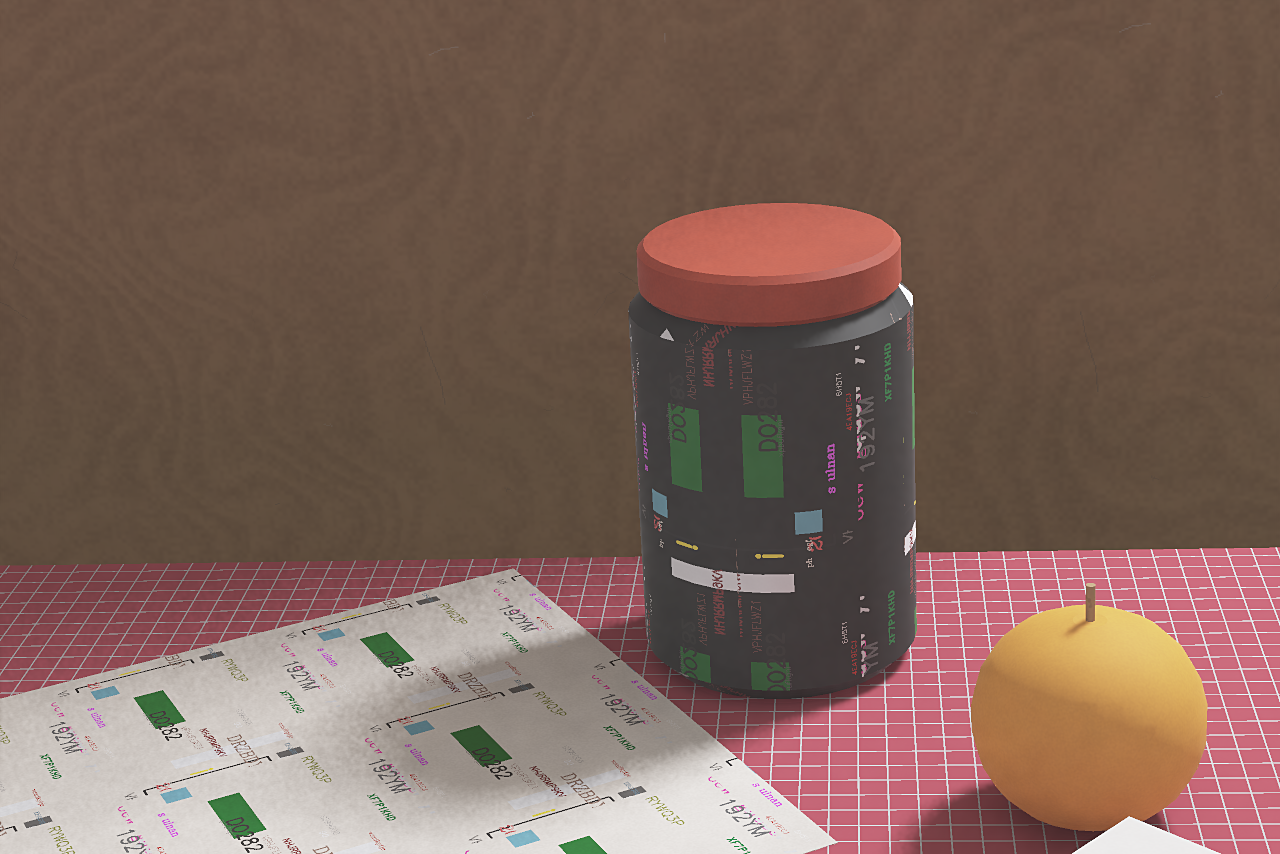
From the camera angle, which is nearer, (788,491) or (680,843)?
(680,843)

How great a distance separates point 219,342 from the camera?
937 millimetres

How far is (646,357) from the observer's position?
2.307 feet

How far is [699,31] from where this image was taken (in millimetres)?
878

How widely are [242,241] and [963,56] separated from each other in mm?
279

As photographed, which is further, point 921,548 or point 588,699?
point 921,548

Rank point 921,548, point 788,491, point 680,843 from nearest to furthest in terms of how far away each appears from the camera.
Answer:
point 680,843, point 788,491, point 921,548

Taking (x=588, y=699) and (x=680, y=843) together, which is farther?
(x=588, y=699)

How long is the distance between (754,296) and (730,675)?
118mm

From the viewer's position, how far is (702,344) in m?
0.68

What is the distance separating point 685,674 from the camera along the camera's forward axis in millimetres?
730

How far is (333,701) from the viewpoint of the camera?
738 millimetres

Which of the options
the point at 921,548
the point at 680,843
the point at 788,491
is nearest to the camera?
the point at 680,843

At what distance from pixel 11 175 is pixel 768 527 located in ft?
1.23

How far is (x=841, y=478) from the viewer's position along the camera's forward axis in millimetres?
697

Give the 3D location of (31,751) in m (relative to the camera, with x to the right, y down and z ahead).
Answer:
(-0.180, 0.096, 0.718)

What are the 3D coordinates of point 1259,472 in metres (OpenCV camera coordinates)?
(0.236, 0.017, 0.922)

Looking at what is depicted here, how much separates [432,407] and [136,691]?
0.729 feet

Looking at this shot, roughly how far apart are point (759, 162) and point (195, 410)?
0.24 m

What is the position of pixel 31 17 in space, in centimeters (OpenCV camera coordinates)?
(-22.5, -15.1, 89.6)

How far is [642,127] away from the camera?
2.928 ft

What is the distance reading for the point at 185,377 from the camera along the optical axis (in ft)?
3.09

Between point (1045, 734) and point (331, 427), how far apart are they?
40.4cm
